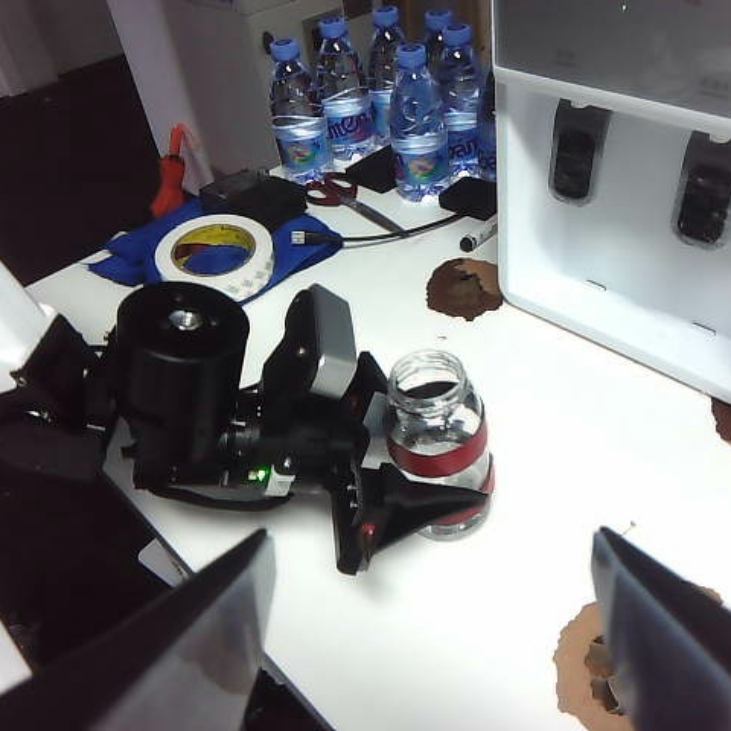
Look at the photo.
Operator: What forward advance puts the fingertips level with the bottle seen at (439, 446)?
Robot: 259 millimetres.
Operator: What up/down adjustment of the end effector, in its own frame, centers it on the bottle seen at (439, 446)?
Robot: 173 millimetres down.
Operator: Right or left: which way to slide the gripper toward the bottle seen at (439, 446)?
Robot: Right.
